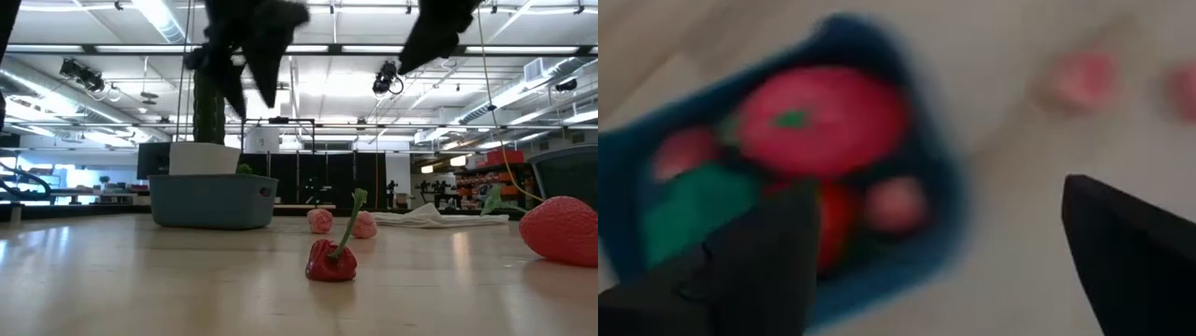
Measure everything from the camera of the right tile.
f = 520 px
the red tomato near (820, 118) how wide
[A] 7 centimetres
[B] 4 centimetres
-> B
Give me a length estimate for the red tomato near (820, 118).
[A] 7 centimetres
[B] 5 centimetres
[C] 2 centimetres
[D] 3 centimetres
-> A
